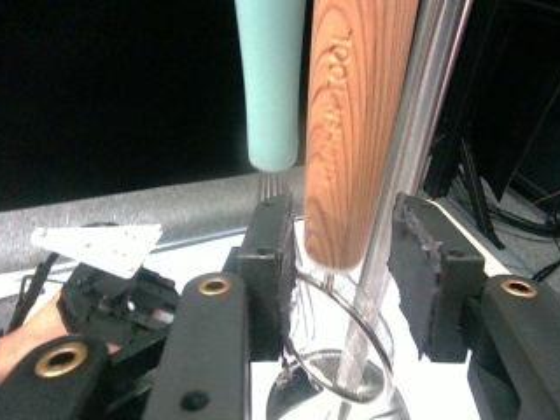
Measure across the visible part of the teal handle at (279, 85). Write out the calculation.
Physical size ≈ 2.0 cm
Opposite edges: (245, 85), (298, 85)
Size in the image = 298 - 245 = 53 px
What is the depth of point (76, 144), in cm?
108.6
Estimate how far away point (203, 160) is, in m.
1.285
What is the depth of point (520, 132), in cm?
127.6
